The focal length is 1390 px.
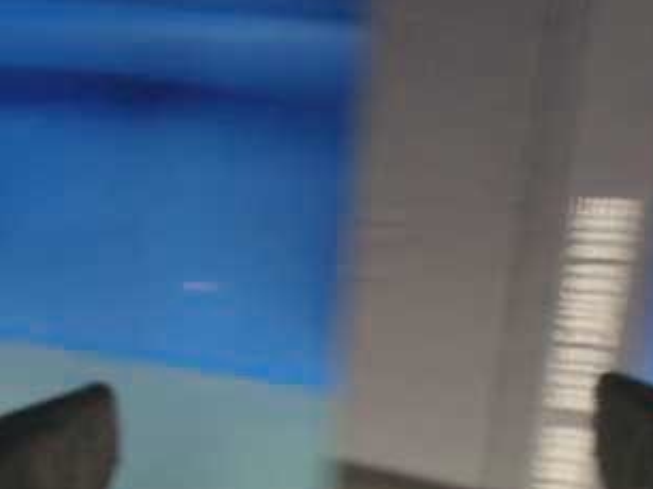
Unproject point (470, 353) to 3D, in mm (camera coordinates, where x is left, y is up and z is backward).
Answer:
(-25, -19, -239)

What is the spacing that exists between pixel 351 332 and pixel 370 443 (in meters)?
0.021

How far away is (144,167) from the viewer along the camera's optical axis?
0.331m

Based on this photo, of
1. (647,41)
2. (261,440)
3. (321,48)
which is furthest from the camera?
(261,440)

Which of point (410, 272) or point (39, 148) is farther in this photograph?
point (39, 148)

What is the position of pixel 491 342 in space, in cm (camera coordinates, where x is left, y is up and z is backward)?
(-2.8, -1.7, -23.8)

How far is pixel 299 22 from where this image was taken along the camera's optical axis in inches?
12.54

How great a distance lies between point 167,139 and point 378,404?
4.31 inches

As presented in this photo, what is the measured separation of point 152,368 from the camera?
348 millimetres

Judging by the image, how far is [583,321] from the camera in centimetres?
23.5

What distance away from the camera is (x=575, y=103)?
22.4 centimetres

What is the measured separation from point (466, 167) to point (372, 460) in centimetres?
5.6

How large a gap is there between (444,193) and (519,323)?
26mm

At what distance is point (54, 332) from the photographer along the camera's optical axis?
1.131ft

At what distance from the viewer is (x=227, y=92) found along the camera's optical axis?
0.325 metres

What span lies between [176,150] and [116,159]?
0.57 inches

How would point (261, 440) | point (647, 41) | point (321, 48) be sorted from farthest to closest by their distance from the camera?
1. point (261, 440)
2. point (321, 48)
3. point (647, 41)

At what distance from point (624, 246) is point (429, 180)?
0.112 feet

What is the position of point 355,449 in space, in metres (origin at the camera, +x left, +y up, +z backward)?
(-0.005, -0.037, -0.248)

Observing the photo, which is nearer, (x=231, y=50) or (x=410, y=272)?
(x=410, y=272)

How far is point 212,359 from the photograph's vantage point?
1.130ft

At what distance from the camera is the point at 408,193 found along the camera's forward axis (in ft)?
0.763
